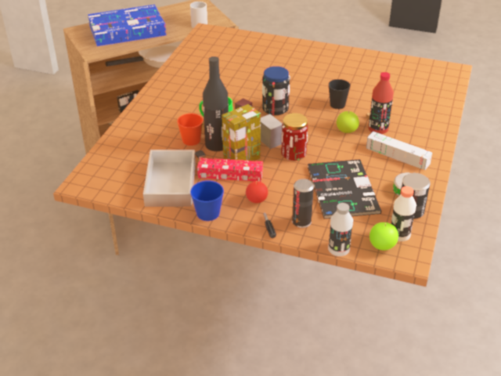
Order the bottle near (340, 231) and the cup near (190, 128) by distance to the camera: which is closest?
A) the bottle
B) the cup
A
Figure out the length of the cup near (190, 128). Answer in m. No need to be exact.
0.1m
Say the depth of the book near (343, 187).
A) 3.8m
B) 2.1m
B
